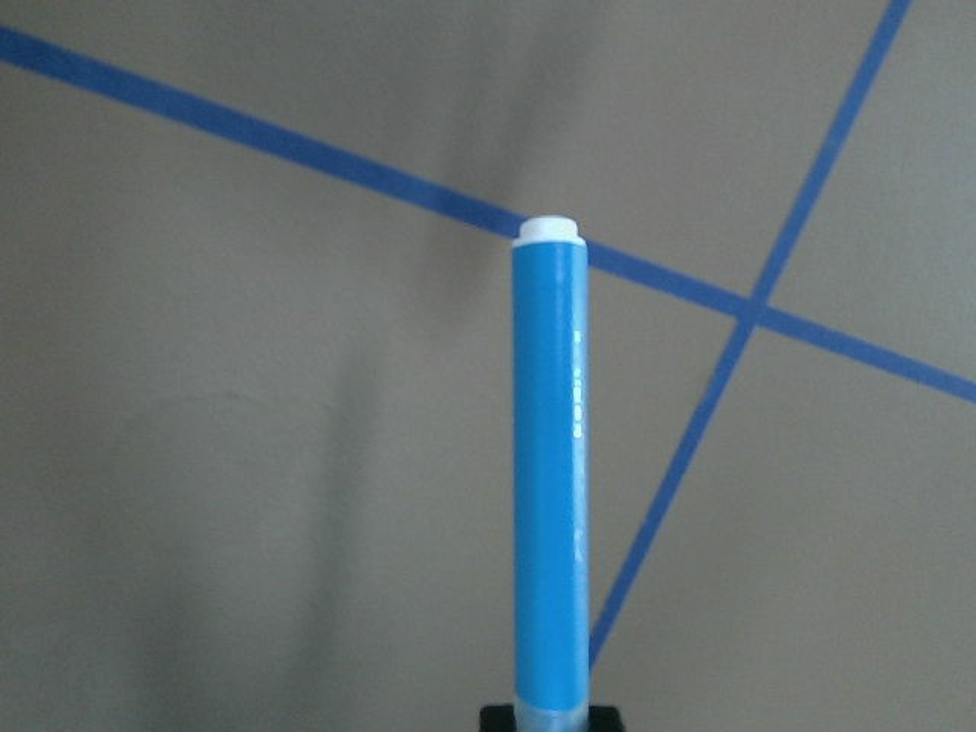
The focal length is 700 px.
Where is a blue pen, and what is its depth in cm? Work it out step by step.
Position in the image: (546, 250)
Edges: (514, 474), (585, 474)
Size in pixels = 585 - 514 = 71 px
Real size ≈ 1.4 cm
Depth = focal length · real size / size in pixels = 700 · 1.4 / 71 = 13.8 cm
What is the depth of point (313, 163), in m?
0.244
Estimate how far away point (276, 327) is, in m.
0.257
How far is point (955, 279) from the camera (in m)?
0.345
